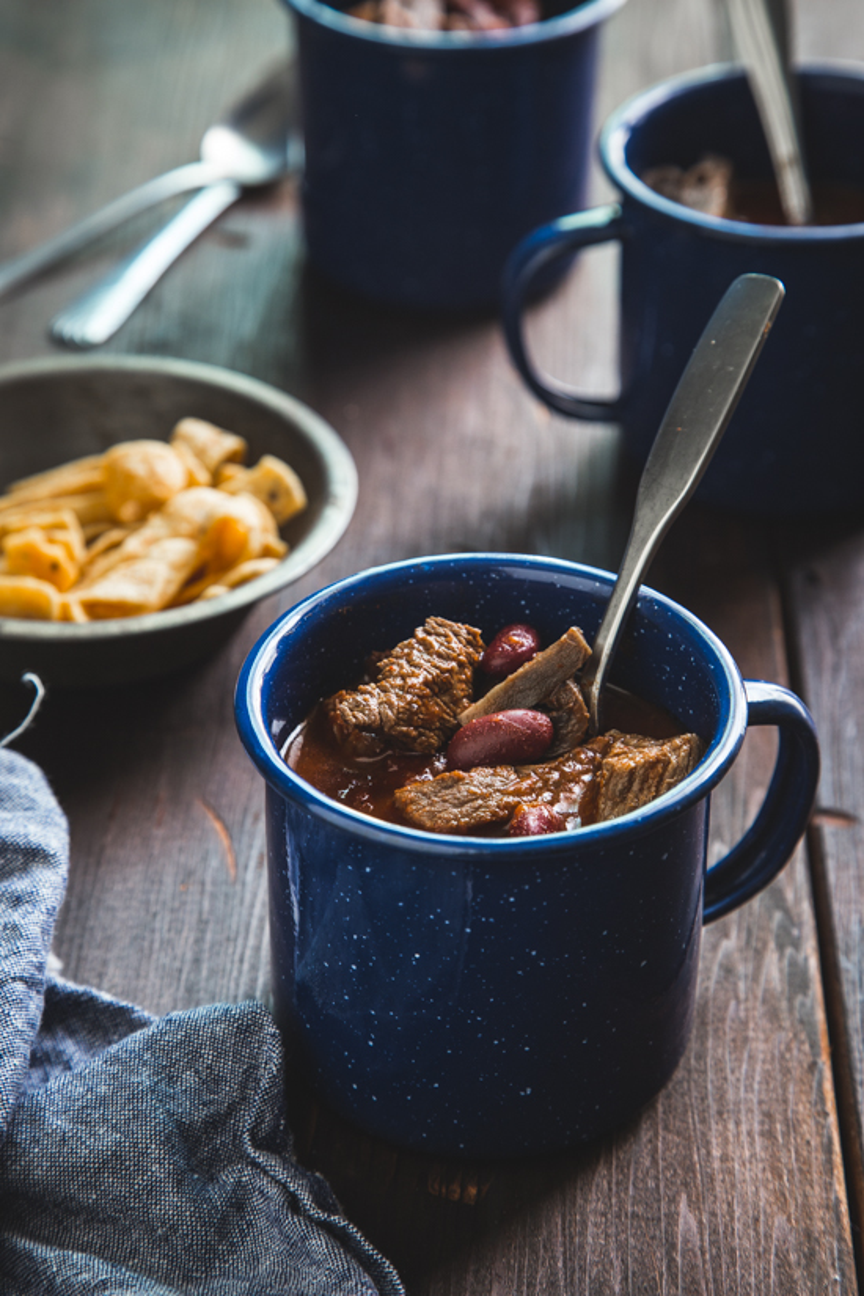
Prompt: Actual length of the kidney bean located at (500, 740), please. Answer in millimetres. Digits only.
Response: 18

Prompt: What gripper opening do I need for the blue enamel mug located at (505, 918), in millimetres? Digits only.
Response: 77

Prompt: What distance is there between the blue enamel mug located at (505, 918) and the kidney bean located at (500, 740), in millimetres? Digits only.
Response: 47

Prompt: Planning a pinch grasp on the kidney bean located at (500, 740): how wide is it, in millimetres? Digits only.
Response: 9

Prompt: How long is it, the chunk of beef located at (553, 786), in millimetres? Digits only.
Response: 51

